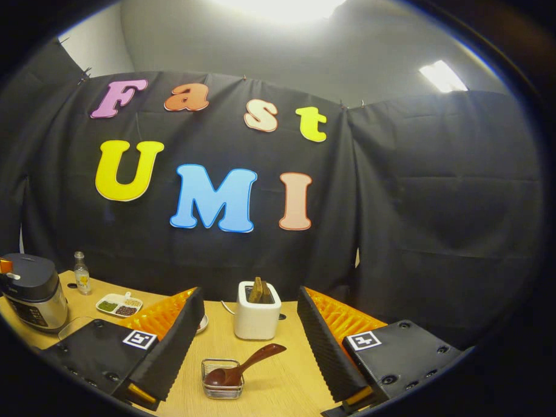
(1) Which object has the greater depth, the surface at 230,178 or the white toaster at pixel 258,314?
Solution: My answer is the surface at 230,178.
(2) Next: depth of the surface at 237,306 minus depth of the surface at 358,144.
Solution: Depth difference is -22.4 inches.
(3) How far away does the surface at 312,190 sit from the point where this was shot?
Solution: Around 38.9 inches.
